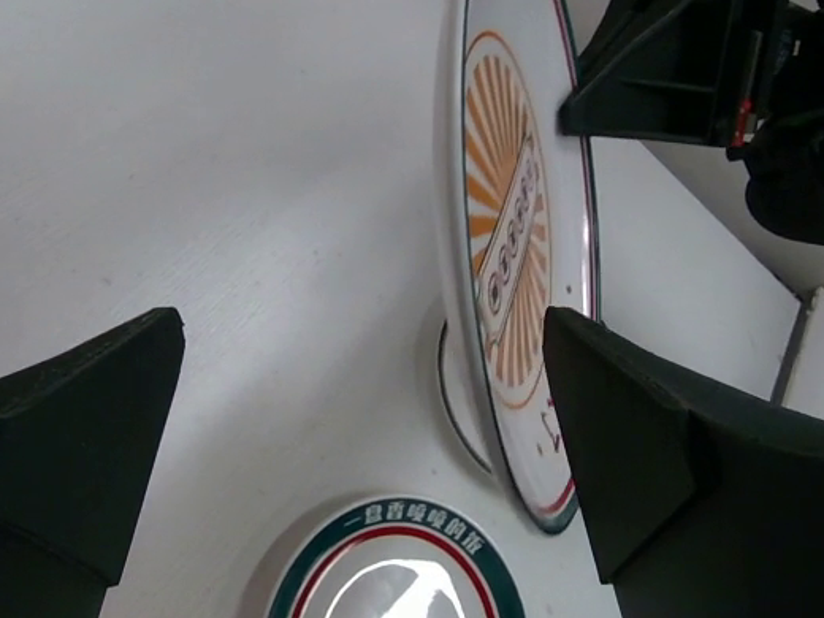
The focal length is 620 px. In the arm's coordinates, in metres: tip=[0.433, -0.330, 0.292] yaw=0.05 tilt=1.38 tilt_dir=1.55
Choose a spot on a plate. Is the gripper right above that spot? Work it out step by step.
Plate: at (396, 560)
Spot straight below the gripper: (199, 472)
Error right in the picture ≈ 0.129 m
Error up in the picture ≈ -0.046 m
Picture right, in the arm's axes = (cos(yaw), sin(yaw)) = (cos(0.05), sin(0.05)) = (0.999, 0.050)
Picture up, in the arm's axes = (-sin(yaw), cos(yaw)) = (-0.050, 0.999)
Move = error right × picture right + error up × picture up = 0.129 × (0.999, 0.050) + (-0.046) × (-0.050, 0.999) = (0.131, -0.040) m
Goal = tip + move = (0.433, -0.330) + (0.131, -0.040) = (0.564, -0.370) m
Length of the move = √(0.131² + (-0.040)²) = 0.137 m
Lined up (within 0.02 m)? 0.137 ≥ 0.02, so no
